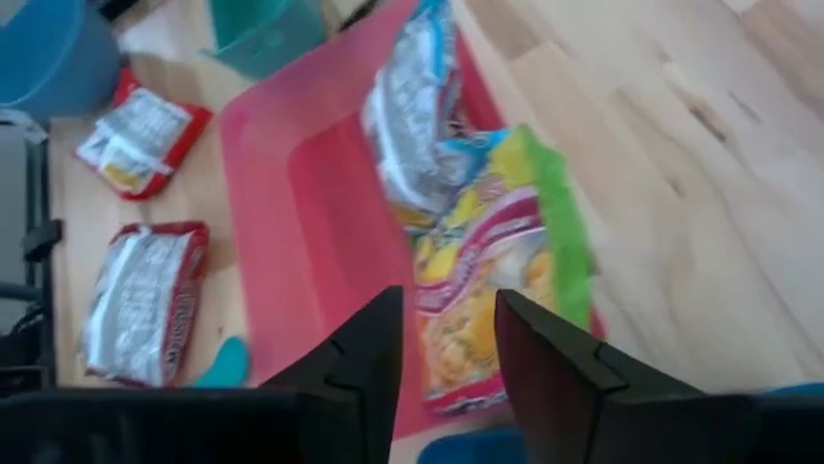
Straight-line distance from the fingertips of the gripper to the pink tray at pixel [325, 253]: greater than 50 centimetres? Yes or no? no
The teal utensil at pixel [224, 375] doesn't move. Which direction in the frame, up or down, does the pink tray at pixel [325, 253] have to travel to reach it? down
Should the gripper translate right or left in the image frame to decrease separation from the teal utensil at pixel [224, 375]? left
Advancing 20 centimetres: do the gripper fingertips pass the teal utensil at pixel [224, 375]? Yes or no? yes
